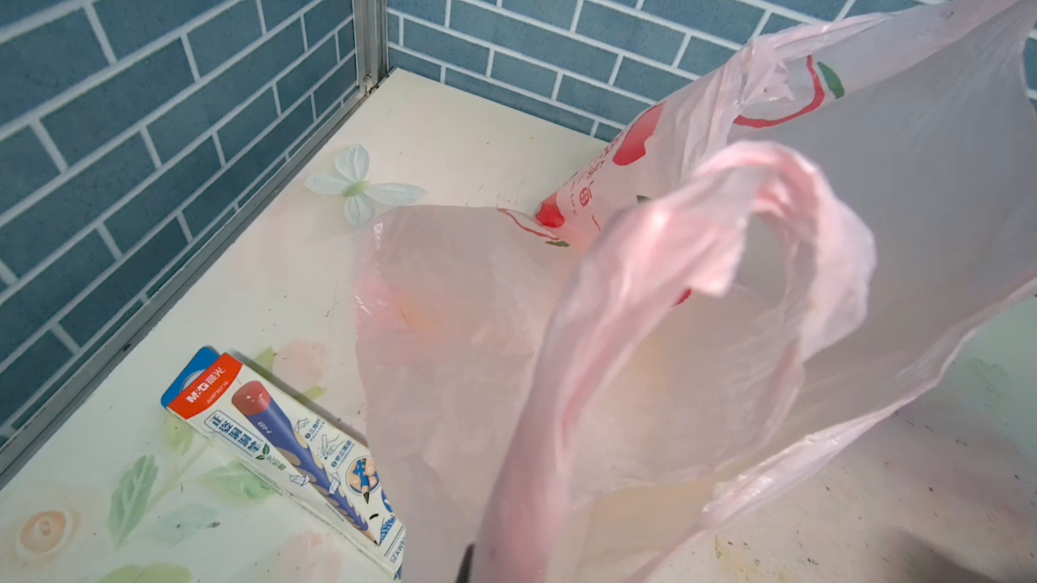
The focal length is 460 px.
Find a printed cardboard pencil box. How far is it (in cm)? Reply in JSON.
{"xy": [295, 449], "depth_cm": 29.8}
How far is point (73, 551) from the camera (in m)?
0.26
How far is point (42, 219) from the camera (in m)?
0.31
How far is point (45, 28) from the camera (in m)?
0.27
